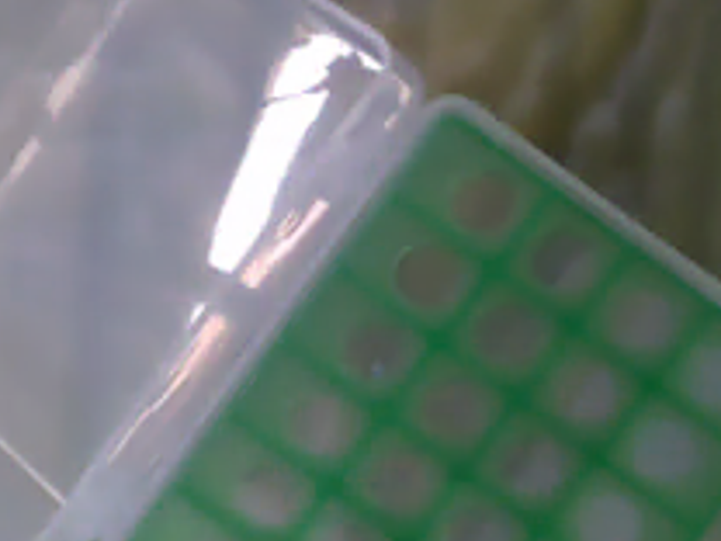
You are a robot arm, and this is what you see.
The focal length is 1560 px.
Q: What depth does the camera see the point at (670, 404) at?
A: 28.4 cm
Q: Estimate how far from the lens the point at (414, 296) is.
A: 28.2 cm
Q: What distance separates the point at (74, 157) from the camera?
A: 41.1 cm
Q: Determine whether the point at (428, 244) is located at a distance greater than 14 cm from the camera.
A: yes
Q: Is the point at (636, 237) nearer to the point the photo was taken from than the point at (272, 157)?
A: yes
Q: Is the point at (206, 251) more distant from the camera than 30 cm?
A: yes
Q: how far between the point at (428, 244) and the point at (74, 157)
A: 15.9 cm
Q: how far away is the point at (670, 404) from the point at (206, 251)
A: 16.4 cm
